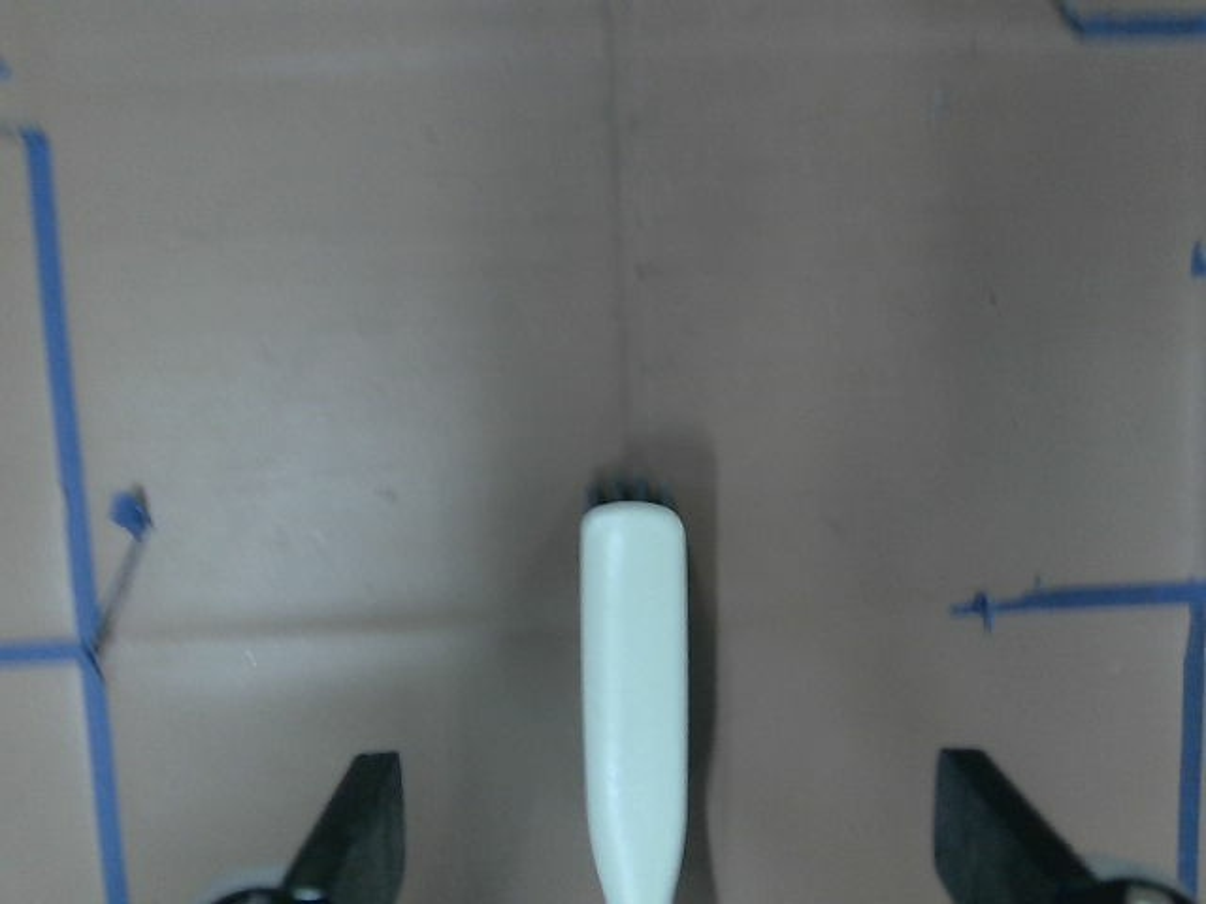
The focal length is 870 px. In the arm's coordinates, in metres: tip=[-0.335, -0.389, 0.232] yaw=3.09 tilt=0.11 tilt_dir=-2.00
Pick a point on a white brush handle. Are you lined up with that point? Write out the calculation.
White brush handle: at (634, 541)
Where the gripper would land: (625, 599)
Error right in the image ~ 0.004 m
Error up in the image ~ 0.022 m
Image right, in the arm's axes = (cos(yaw), sin(yaw)) = (cos(3.09), sin(3.09)) = (-0.999, 0.052)
Image up, in the arm's axes = (-sin(yaw), cos(yaw)) = (-0.052, -0.999)
Move = error right * image right + error up * image up = 0.004 * (-0.999, 0.052) + 0.022 * (-0.052, -0.999) = (-0.005, -0.022) m
New position = tip + move = (-0.335, -0.389) + (-0.005, -0.022) = (-0.340, -0.411) m
Distance to move = sqrt((-0.005)**2 + (-0.022)**2) = 0.023 m
Lined up (within 0.02 m)? 0.023 >= 0.02, so no
